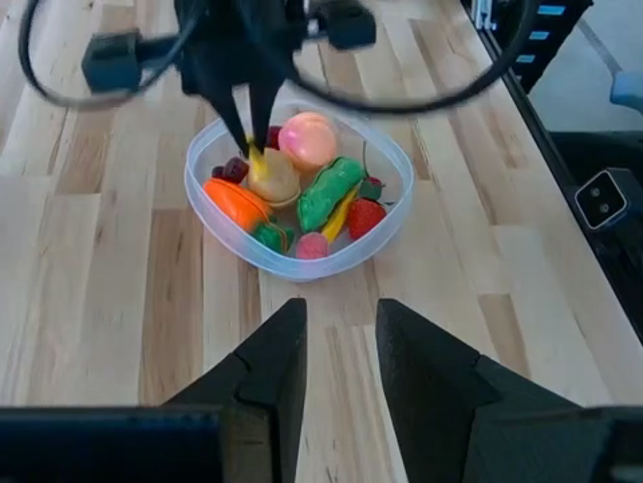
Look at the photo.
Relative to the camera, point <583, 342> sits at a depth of 367 mm.
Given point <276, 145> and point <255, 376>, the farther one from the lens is point <276, 145>.
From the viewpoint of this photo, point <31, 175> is 375 mm away.
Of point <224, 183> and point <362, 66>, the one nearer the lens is point <224, 183>.
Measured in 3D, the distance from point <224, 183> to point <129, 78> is 115 mm.
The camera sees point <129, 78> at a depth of 258 mm.
